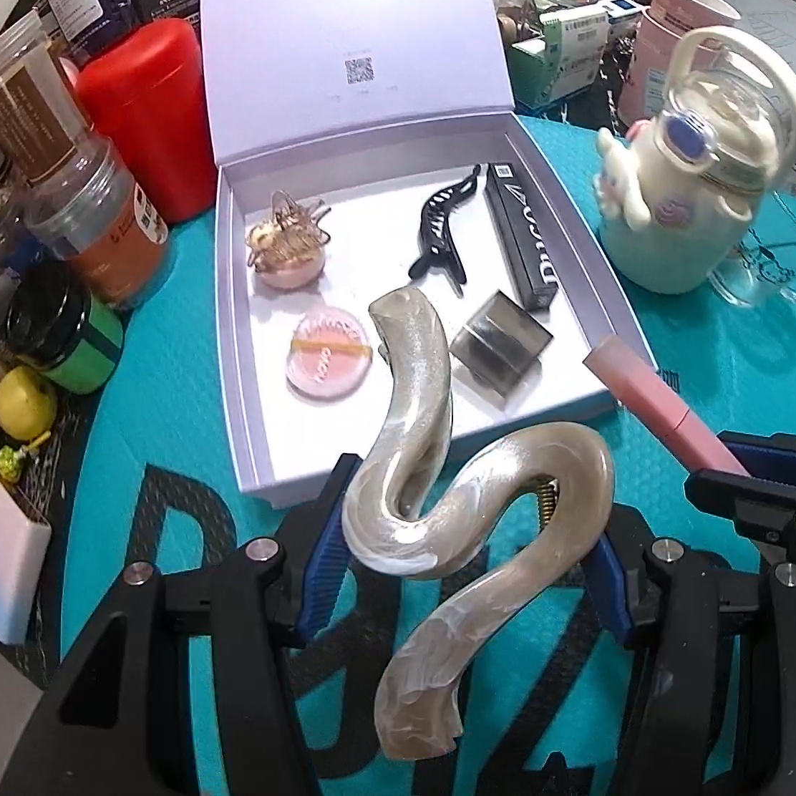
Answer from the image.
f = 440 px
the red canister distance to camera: 197 mm
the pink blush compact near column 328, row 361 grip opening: 50 mm
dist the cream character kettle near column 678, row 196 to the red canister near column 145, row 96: 342 mm
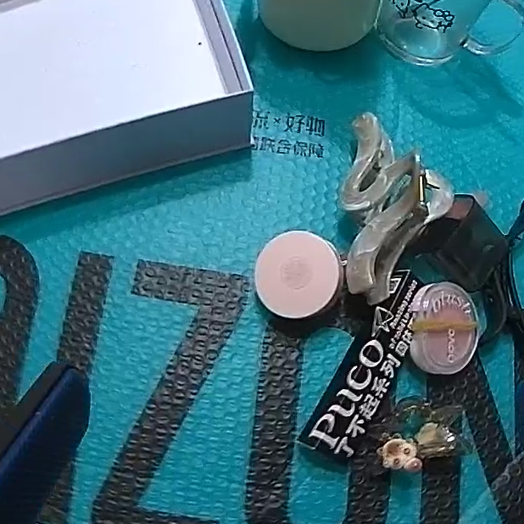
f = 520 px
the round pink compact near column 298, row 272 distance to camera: 292 mm
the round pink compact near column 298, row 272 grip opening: 51 mm
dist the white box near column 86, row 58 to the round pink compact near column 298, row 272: 244 mm
